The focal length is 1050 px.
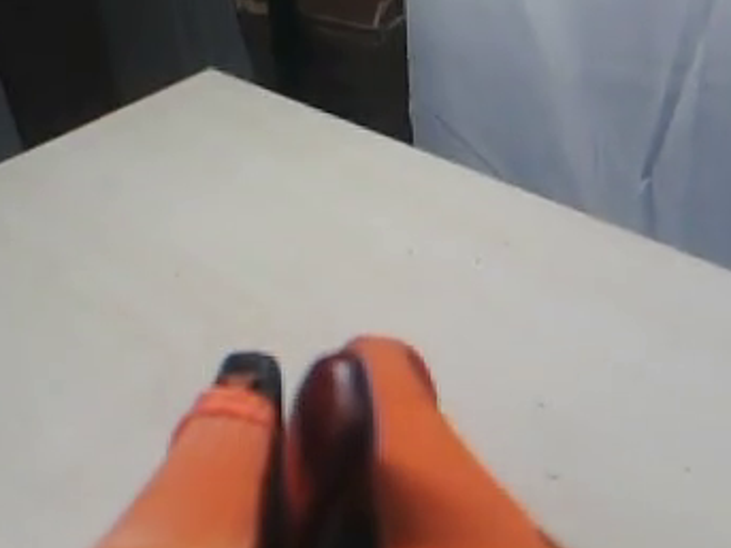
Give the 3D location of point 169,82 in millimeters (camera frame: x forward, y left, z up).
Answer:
(1561, 298, 290)

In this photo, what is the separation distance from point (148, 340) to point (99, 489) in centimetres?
8.7

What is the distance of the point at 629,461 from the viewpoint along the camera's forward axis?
0.395 metres

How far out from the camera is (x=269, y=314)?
48.1 cm

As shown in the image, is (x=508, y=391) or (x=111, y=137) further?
(x=111, y=137)

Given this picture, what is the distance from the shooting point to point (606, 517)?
37.7cm

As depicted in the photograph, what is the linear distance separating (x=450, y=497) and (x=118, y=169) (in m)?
0.544

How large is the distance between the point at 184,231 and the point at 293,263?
6.9 cm

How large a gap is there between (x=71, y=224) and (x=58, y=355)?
112 millimetres

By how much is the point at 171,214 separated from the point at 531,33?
0.832 feet

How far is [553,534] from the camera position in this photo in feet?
1.224

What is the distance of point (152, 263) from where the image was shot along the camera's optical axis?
523 mm

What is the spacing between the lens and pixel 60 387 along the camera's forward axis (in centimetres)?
45.1

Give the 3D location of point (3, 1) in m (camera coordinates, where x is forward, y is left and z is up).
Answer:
(1.503, 0.538, 0.403)

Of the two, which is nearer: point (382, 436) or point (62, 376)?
point (382, 436)

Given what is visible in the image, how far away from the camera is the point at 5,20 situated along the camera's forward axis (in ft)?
4.960

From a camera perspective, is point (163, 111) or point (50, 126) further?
point (50, 126)

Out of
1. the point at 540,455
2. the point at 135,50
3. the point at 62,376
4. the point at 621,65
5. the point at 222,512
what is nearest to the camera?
the point at 222,512

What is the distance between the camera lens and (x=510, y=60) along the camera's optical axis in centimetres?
66.6

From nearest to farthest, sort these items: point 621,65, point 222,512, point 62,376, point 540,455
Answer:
point 222,512 < point 540,455 < point 62,376 < point 621,65

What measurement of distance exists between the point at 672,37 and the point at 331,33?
27.2 centimetres

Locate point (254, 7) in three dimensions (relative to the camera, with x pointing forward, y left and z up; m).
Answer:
(0.814, 0.088, 0.211)

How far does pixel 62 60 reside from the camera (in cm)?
160.6
